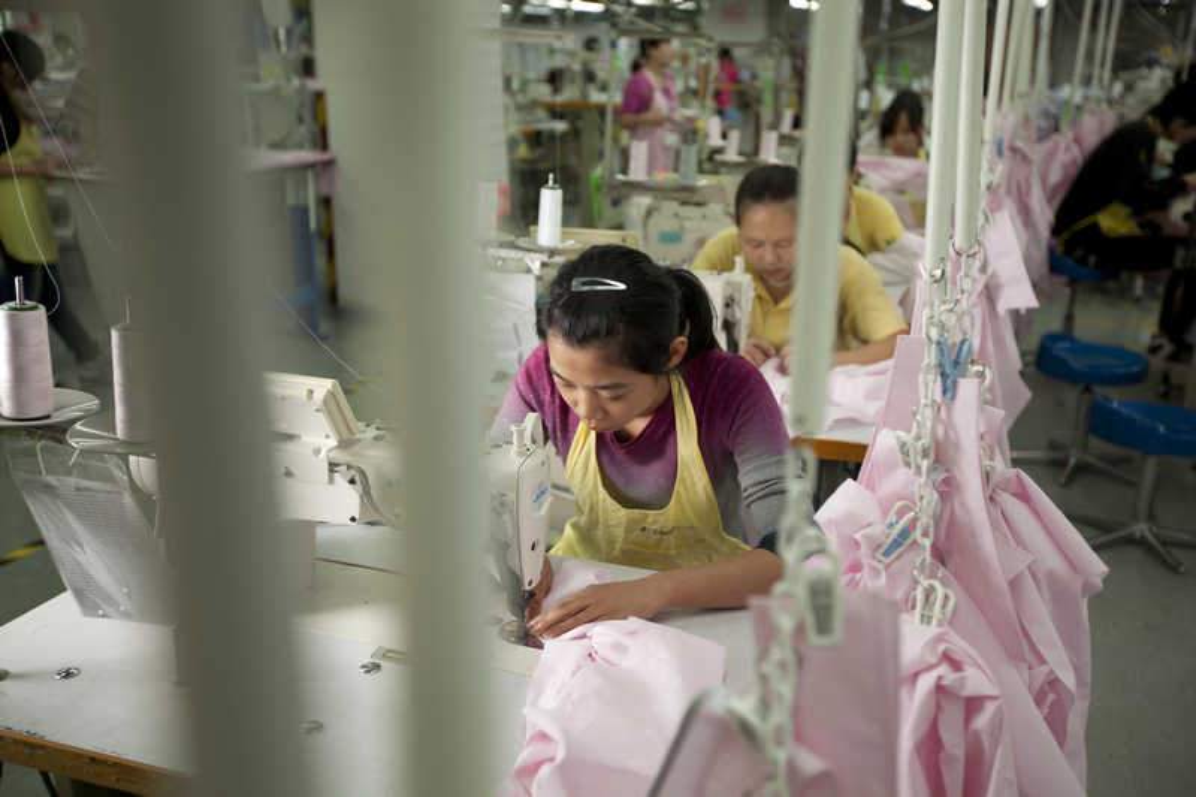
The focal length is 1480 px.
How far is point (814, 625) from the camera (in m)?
1.231
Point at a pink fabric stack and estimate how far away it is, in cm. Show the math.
Location: (1002, 603)
Opposite edges: (912, 338), (1024, 791)
Size in the image = √((1024 − 912)² + (791 − 338)²) = 467 px
Actual size ≈ 58.6 cm
Depth = focal length × actual size ÷ size in the image = 1480 × 58.6 ÷ 467 = 185.7 cm
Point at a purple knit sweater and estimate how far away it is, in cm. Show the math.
Location: (655, 449)
Opposite edges: (506, 401), (784, 464)
Size in the image = √((784 − 506)² + (464 − 401)²) = 285 px
Actual size ≈ 46.9 cm
Depth = focal length × actual size ÷ size in the image = 1480 × 46.9 ÷ 285 = 243.6 cm
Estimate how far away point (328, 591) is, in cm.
222.2
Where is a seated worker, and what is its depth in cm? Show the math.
Location: (652, 440)
Opposite edges: (601, 248), (694, 607)
Size in the image = √((694 − 601)² + (607 − 248)²) = 371 px
Actual size ≈ 60.5 cm
Depth = focal length × actual size ÷ size in the image = 1480 × 60.5 ÷ 371 = 241.3 cm
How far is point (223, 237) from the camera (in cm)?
99.4
